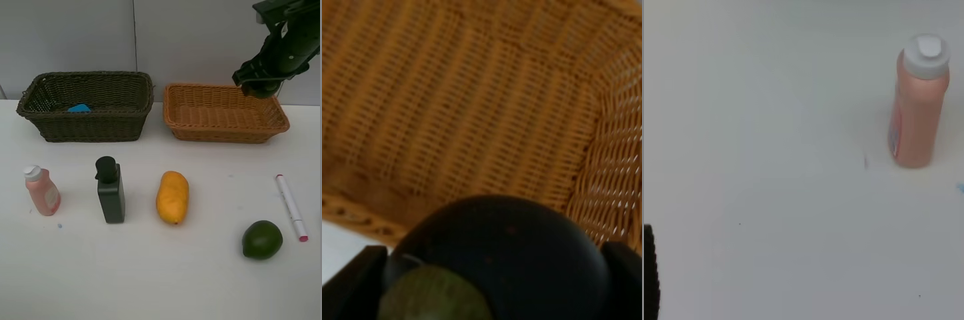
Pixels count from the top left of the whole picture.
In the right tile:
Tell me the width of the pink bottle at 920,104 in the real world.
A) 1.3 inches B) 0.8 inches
A)
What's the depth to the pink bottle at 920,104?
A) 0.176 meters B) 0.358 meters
B)
